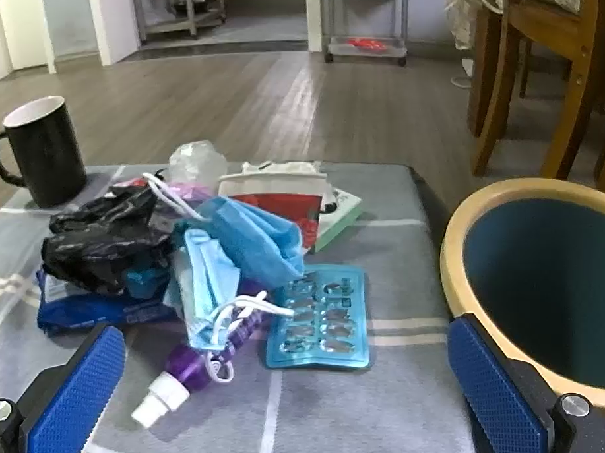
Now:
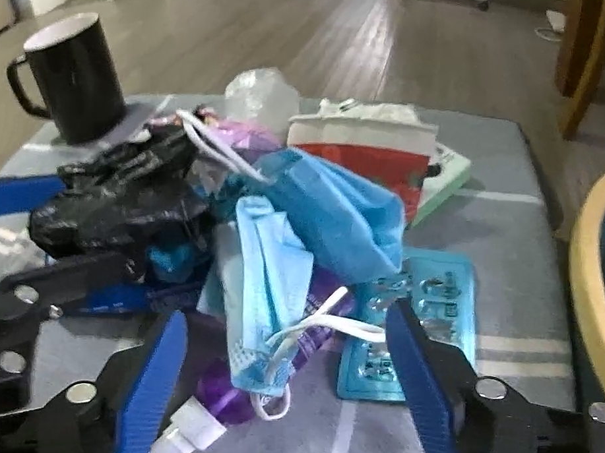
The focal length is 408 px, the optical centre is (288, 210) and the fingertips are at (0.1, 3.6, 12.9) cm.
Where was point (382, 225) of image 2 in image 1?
[286, 244]
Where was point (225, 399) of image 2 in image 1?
[188, 371]
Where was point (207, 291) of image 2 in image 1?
[169, 294]
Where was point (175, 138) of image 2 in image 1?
[143, 192]
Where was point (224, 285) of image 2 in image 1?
[182, 288]
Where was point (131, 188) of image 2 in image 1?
[116, 224]
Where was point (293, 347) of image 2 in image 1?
[232, 334]
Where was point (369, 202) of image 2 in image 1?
[276, 229]
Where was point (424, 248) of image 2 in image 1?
[328, 263]
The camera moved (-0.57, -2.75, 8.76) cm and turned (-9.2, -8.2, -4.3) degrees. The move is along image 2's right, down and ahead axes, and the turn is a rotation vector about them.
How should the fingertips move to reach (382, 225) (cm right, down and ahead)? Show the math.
Same point in image 1: (286, 244)
Lens distortion: small
Corrected for the turn = (286, 244) rotated by (9.2, 8.2, 4.3) degrees = (345, 180)
Shift in y = 180 − 225 = -45 px
Pixels from centre = 180 − 210 = -30 px
Depth = (focal length × move down − pixels from centre × move ahead) ÷ shift = (408 × (-2.75) − (-30) × 8.76) ÷ (-45) = (-1122 − (-262.8)) ÷ (-45) = -859.2 ÷ (-45) = 19.1 cm
Right of the camera = (x − centre x) × depth ÷ focal length = (382 − 288) × 19.1 ÷ 408 = 4.4 cm
Down from the camera = (y − centre y) × depth ÷ focal length = (225 − 210) × 19.1 ÷ 408 = 0.7 cm
Offset = (right, down, depth) − fingertips = (4.4, 0.7, 19.1) − (0.1, 3.6, 12.9) = (4.3, -2.9, 6.2) cm
Between the fingers? no
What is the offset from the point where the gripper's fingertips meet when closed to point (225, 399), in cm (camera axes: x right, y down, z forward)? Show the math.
Same point in image 1: (188, 371)
Lens distortion: large, but it has little effect on this depth
Corrected for the turn = (188, 371) rotated by (9.2, 8.2, 4.3) degrees = (243, 291)
Shift in y = 291 − 399 = -108 px
Pixels from centre = 291 − 210 = 81 px
Depth = (focal length × move down − pixels from centre × move ahead) ÷ shift = (408 × (-2.75) − 81 × 8.76) ÷ (-108) = (-1122 − 709.56) ÷ (-108) = -1831.56 ÷ (-108) = 17.0 cm
Right of the camera ≈ -2.9 cm
Down from the camera ≈ 8.7 cm
Offset = (right, down, depth) − fingertips = (-2.9, 8.7, 17.0) − (0.1, 3.6, 12.9) = (-3.0, 5.1, 4.1) cm
Between the fingers? no
